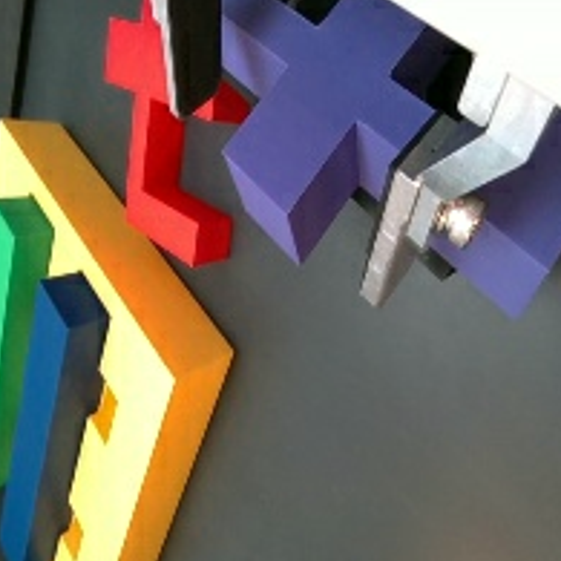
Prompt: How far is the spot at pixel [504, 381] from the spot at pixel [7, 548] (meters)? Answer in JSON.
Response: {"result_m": 0.368}

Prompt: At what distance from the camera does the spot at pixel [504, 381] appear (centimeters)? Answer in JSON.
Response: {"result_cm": 20.0}

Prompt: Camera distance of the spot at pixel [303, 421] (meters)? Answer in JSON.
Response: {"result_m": 0.265}

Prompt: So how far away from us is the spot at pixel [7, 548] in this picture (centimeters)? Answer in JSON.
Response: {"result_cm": 34.5}

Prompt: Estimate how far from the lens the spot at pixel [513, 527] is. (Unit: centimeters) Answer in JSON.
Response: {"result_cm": 20.5}

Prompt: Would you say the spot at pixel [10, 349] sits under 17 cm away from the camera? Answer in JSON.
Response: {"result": false}

